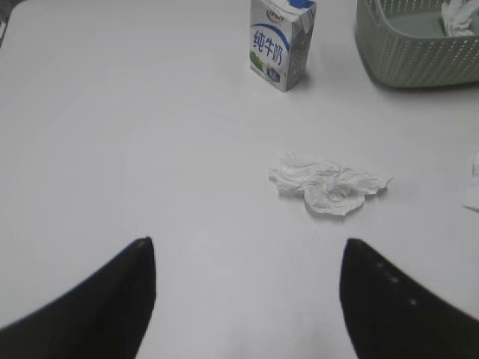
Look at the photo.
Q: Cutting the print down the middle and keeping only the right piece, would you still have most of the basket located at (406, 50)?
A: yes
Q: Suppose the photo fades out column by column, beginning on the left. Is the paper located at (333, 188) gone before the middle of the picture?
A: no
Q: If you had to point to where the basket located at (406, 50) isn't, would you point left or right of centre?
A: left
